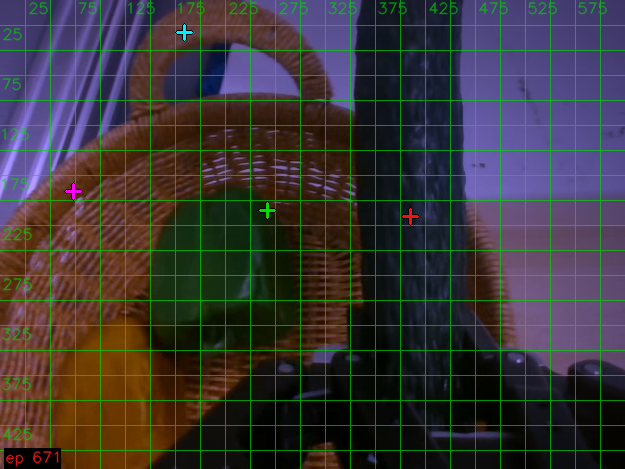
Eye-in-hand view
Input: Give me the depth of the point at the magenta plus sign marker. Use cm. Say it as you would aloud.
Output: thirty-two centimetres
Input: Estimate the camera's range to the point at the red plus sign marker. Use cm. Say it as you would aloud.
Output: fifteen centimetres
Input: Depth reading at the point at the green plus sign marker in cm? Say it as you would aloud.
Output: thirty-one centimetres
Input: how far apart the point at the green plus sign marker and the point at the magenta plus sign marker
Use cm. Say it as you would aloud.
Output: ten centimetres
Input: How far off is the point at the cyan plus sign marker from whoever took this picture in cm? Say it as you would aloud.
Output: twenty-eight centimetres
